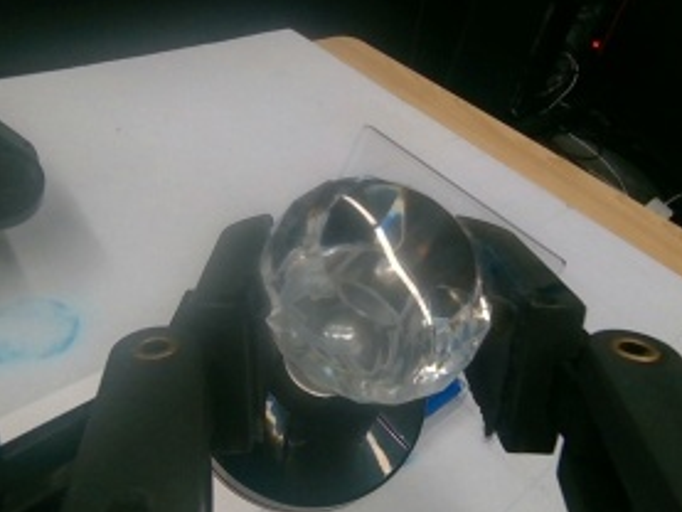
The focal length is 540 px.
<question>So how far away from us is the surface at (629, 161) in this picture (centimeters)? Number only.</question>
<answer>184.5</answer>
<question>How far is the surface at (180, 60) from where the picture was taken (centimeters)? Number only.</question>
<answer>54.1</answer>
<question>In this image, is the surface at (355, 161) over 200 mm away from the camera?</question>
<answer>Yes.</answer>
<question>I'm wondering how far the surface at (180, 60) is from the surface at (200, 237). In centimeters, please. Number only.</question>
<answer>27.4</answer>
